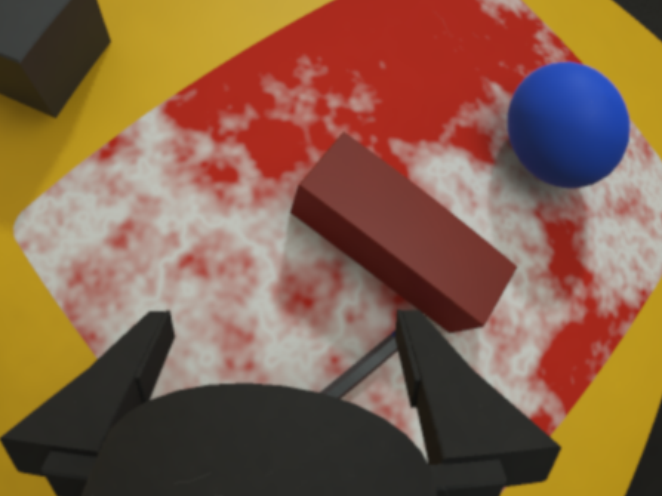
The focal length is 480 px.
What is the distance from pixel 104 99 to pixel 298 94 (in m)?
0.086

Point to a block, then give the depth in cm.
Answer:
(402, 236), 16.3 cm

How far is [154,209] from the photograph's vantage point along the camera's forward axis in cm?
18.2

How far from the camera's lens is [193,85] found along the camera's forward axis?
19.7 cm

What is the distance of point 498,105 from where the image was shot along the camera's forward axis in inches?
8.78

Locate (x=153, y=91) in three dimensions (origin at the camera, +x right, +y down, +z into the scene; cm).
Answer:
(-7.7, -6.9, 19.4)

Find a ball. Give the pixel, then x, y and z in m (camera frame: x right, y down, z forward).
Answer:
(567, 125), at (0.092, -0.049, 0.170)

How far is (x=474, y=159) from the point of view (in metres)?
0.213

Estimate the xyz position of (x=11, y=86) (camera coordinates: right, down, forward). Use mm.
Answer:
(-134, -70, 166)

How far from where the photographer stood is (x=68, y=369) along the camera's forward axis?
0.161 m

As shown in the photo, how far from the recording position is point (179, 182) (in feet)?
0.610

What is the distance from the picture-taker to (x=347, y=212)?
0.531ft

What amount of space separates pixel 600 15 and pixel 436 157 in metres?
0.184

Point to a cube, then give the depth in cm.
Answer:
[33, 34], 14.3 cm

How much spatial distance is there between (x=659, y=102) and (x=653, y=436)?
0.513 meters

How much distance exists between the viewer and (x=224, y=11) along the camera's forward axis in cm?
21.0

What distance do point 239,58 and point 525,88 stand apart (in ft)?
0.410
